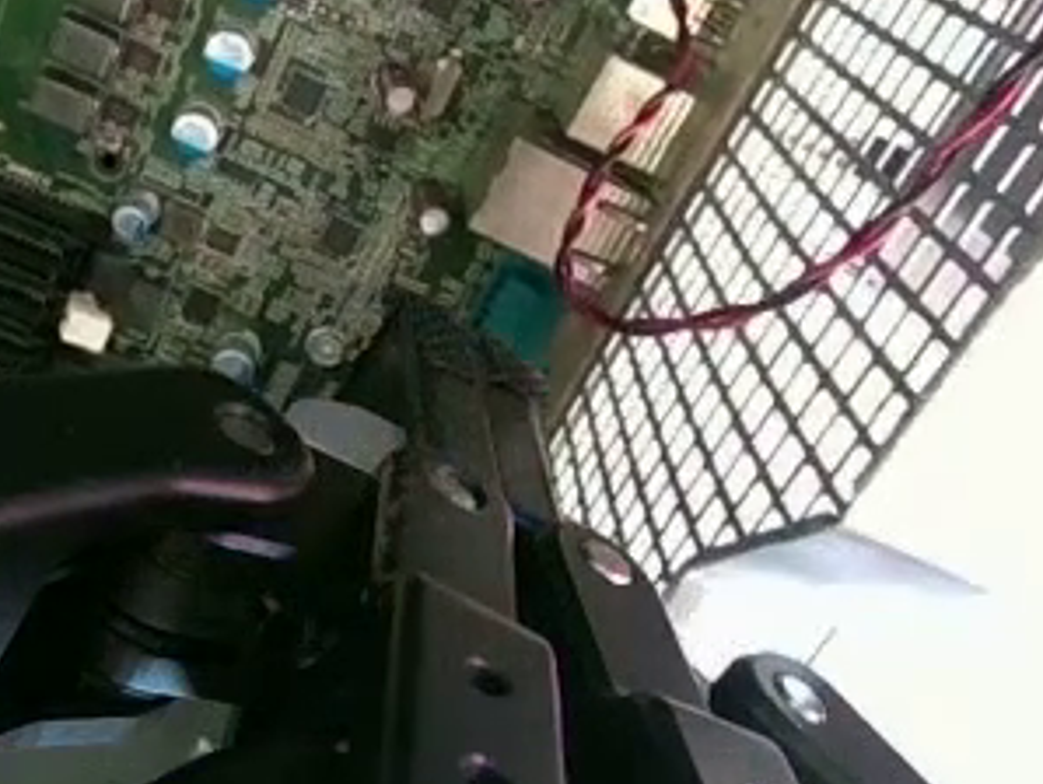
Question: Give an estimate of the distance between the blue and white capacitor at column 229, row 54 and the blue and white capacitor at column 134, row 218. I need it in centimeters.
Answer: about 3.4 cm

